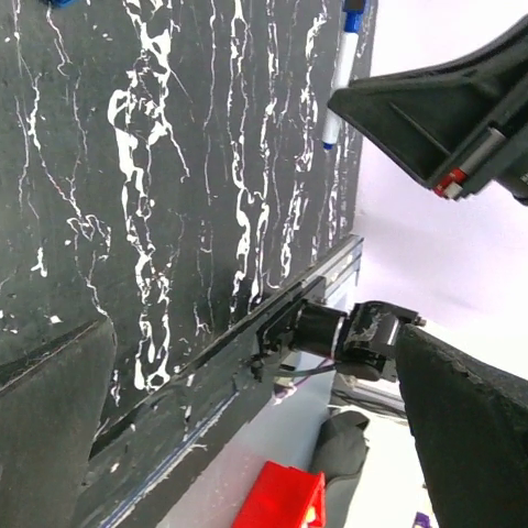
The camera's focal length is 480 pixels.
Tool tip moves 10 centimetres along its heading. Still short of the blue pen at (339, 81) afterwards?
Yes
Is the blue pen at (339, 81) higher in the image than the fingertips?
Yes
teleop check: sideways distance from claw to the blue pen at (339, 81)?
Right by 0.050 metres
